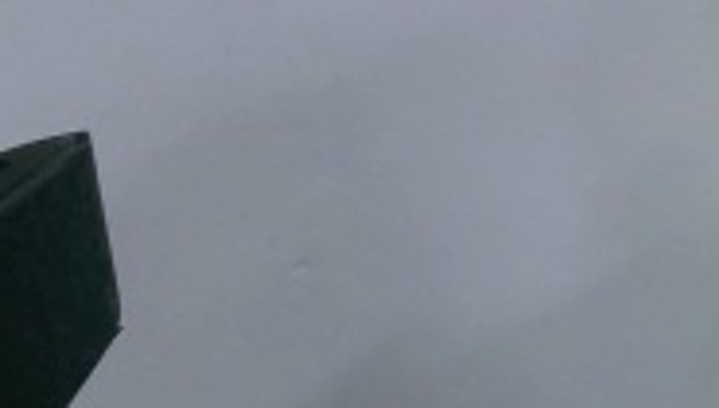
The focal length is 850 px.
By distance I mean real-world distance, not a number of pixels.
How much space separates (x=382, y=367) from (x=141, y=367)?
0.132 feet

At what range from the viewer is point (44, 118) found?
171 millimetres

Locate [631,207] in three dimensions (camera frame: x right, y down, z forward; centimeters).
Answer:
(5.1, 0.1, 15.5)

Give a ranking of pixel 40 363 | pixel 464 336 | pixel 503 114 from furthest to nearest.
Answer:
1. pixel 503 114
2. pixel 464 336
3. pixel 40 363

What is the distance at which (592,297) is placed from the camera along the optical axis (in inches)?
5.77

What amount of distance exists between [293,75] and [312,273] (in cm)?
4.5

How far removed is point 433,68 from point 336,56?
2.0cm

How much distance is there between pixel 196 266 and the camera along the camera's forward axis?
153mm

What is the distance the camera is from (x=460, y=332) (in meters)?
0.145

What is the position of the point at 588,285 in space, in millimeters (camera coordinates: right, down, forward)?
(41, 15, 148)

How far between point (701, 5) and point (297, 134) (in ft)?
0.307

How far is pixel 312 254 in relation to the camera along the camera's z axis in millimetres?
153

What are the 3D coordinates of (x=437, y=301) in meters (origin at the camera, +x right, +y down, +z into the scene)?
(0.014, 0.017, 0.148)

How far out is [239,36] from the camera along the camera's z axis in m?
0.180

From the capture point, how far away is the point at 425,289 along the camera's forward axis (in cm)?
14.9

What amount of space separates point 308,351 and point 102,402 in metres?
0.034

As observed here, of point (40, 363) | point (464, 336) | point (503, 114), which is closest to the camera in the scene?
point (40, 363)

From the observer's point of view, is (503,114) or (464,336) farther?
(503,114)

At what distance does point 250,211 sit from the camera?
0.159 metres

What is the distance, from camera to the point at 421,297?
148mm

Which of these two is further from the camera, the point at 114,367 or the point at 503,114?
the point at 503,114

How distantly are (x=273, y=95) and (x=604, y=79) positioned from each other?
0.222ft
